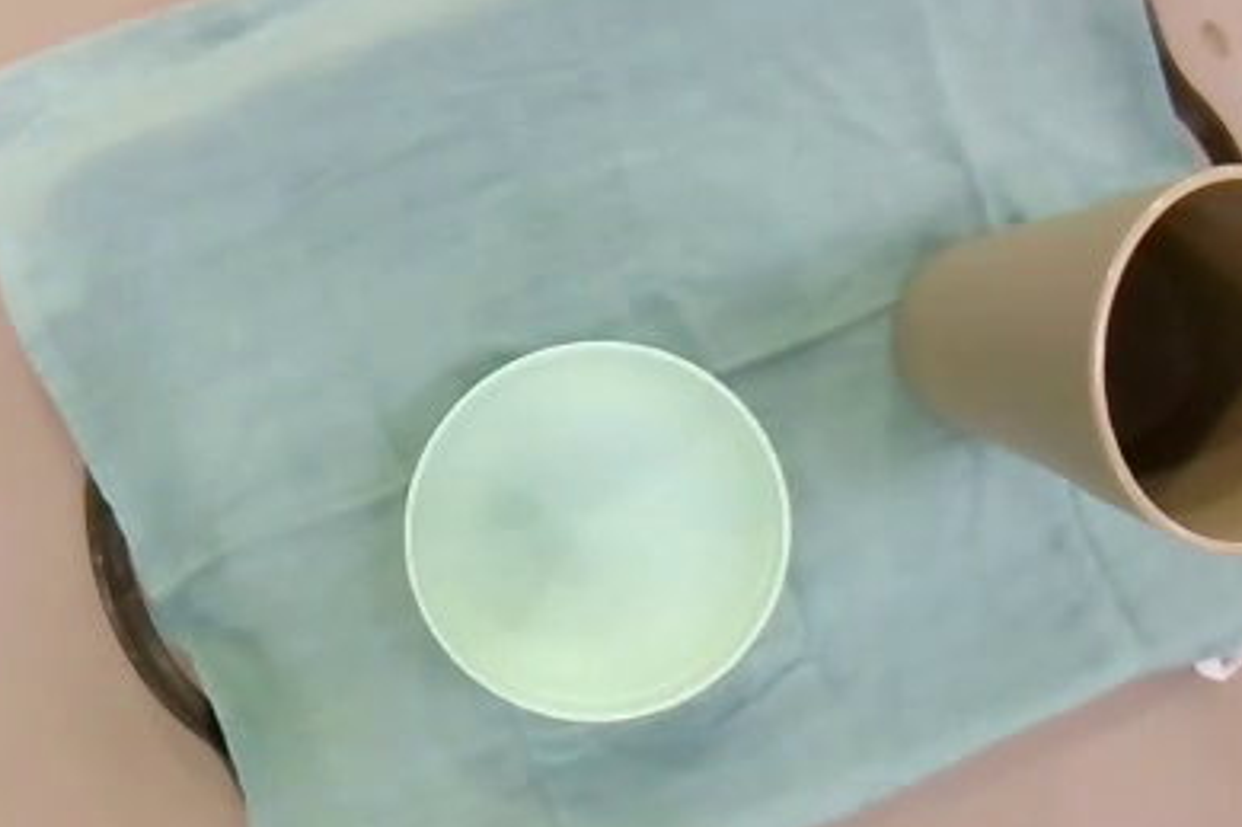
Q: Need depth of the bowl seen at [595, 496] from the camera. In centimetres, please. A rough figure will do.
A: 36 cm
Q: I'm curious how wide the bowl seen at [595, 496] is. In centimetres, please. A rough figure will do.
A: 12 cm
